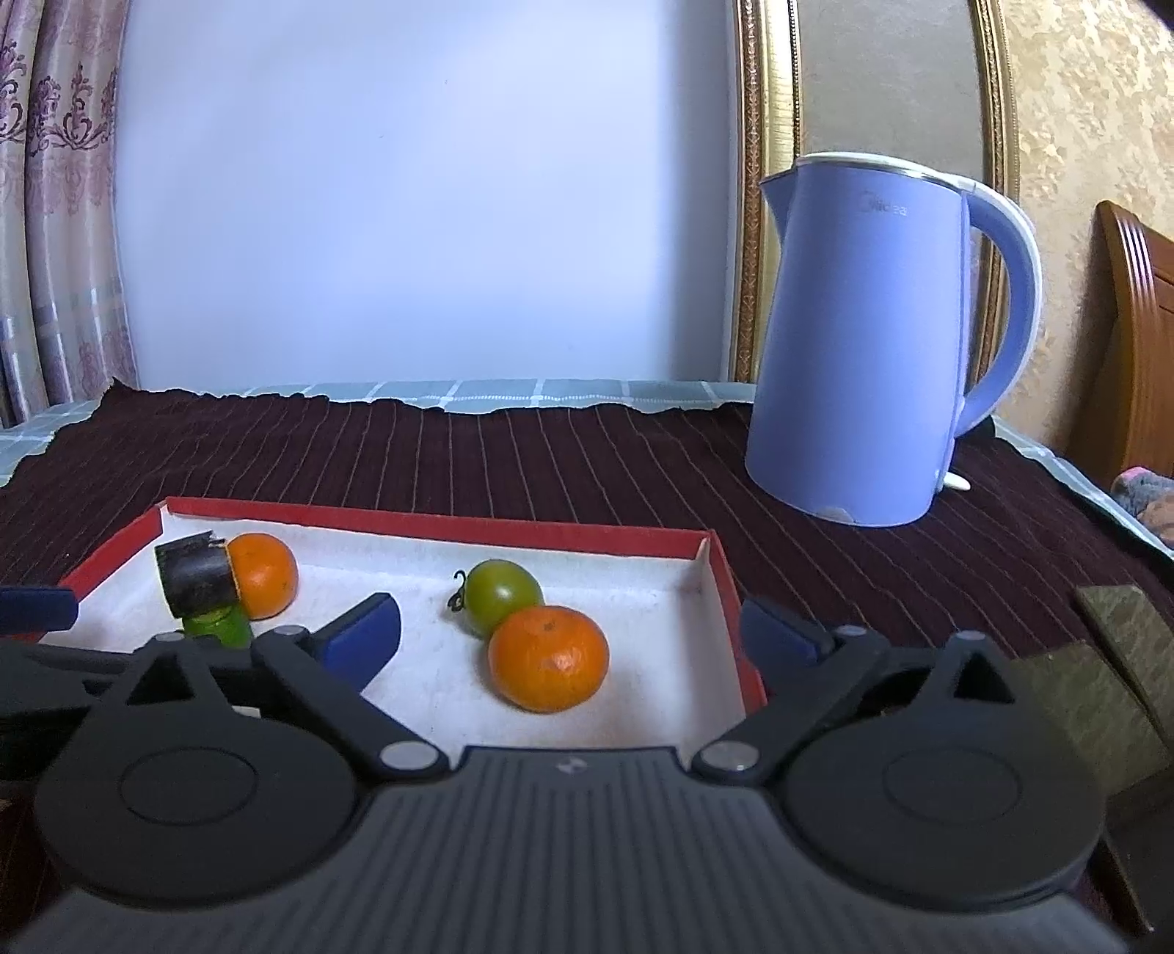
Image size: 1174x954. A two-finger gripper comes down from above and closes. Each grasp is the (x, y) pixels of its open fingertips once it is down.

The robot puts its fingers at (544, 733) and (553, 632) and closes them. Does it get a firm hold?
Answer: Yes

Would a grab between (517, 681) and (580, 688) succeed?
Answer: No

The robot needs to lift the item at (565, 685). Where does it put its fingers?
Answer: [[434, 674], [663, 669]]

